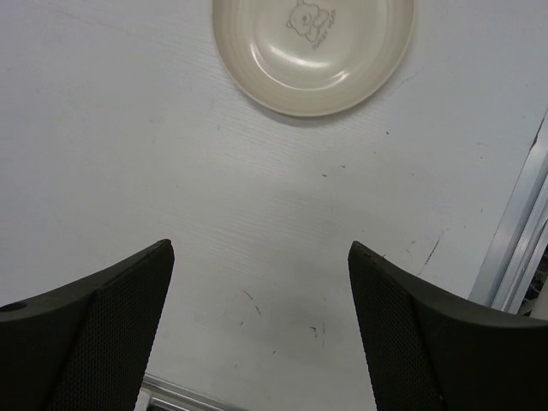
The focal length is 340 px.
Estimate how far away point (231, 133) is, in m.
0.370
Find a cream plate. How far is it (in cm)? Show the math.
Position in the image: (305, 57)
Edges: (221, 58), (401, 58)
Size in the image = 401 - 221 = 180 px
Real size ≈ 18.3 cm
Distance = focal length * real size / size in the image = 340 * 18.3 / 180 = 34.6 cm
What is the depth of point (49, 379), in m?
0.068
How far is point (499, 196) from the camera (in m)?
0.349
